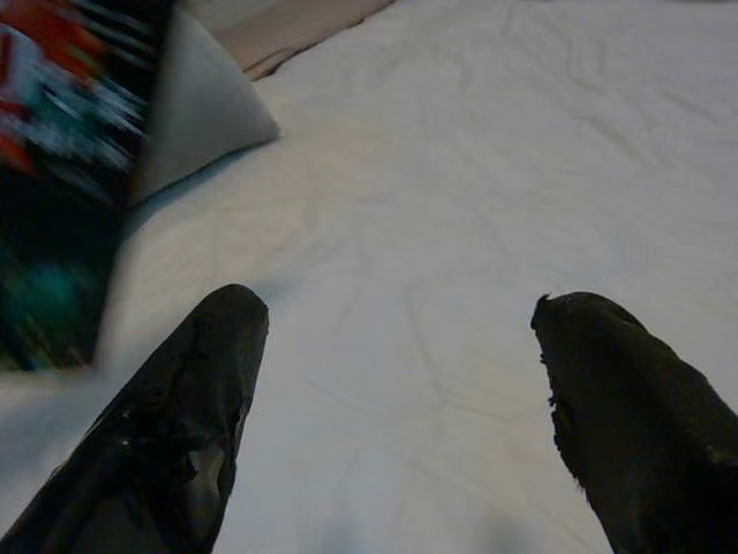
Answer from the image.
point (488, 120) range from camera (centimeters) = 57.2
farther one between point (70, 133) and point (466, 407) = point (466, 407)
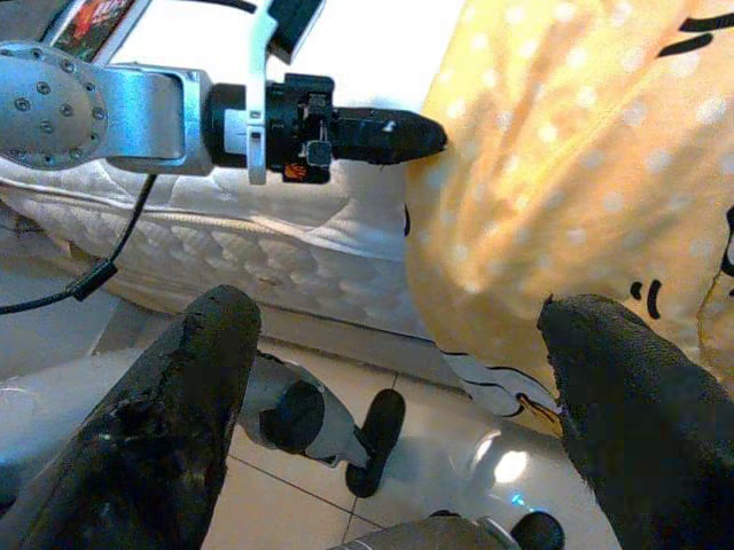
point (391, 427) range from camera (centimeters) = 77.7
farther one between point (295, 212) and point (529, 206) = point (295, 212)
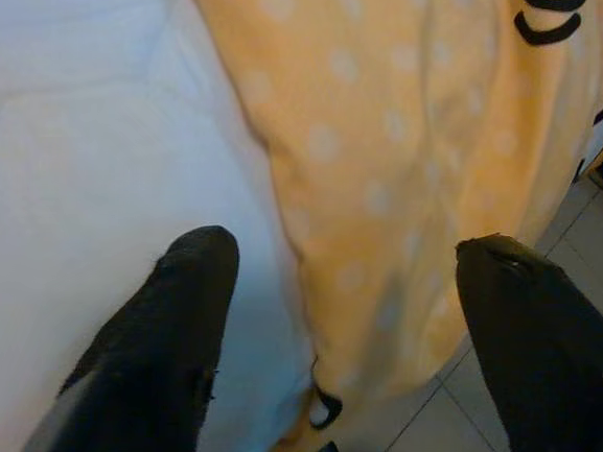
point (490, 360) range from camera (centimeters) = 8.6
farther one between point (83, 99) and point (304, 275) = point (304, 275)
